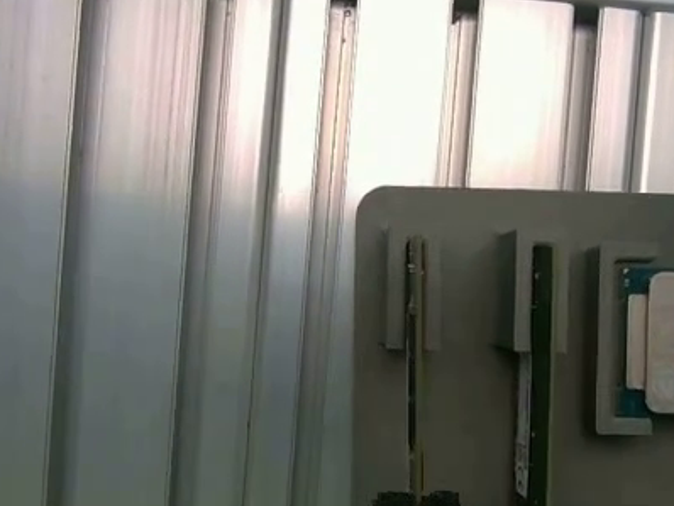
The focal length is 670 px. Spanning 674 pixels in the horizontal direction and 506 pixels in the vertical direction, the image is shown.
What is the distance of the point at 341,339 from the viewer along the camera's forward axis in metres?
0.212

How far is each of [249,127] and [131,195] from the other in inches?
1.72

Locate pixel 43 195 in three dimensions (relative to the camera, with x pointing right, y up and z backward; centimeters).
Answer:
(-9.3, 1.8, -22.0)

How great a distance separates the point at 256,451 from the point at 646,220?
0.144 metres

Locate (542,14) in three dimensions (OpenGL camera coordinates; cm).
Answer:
(6.7, 7.7, -21.9)

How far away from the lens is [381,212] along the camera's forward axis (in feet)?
0.685

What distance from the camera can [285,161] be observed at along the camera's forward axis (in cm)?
21.9

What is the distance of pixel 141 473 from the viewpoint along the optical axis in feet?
0.696

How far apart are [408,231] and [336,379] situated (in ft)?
0.173

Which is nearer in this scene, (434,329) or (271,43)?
(434,329)

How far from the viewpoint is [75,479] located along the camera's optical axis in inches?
8.37

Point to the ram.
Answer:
[414,376]

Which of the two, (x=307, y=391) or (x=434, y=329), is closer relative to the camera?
(x=434, y=329)

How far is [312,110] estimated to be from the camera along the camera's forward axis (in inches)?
8.65

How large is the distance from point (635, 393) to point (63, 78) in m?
0.204

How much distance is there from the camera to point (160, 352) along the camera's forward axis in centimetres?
21.5

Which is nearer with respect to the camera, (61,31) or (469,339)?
(469,339)

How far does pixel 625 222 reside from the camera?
205mm
